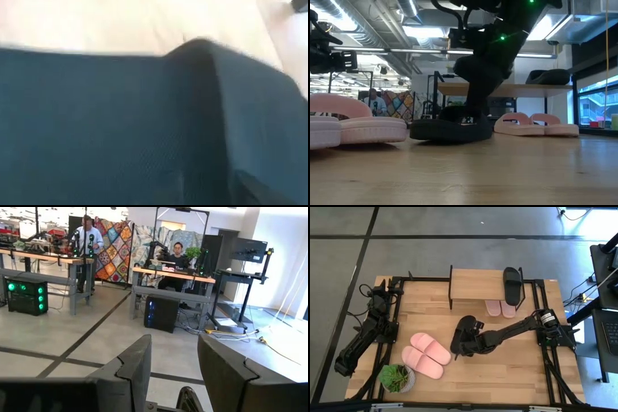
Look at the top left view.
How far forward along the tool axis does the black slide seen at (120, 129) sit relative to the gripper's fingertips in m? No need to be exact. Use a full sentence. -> Depth-wise, along the approach, the black slide seen at (120, 129) lies in front of the fingers by 0.04 metres.
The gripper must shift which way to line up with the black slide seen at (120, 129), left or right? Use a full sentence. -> For alignment with the black slide seen at (120, 129), the direction of travel is left.
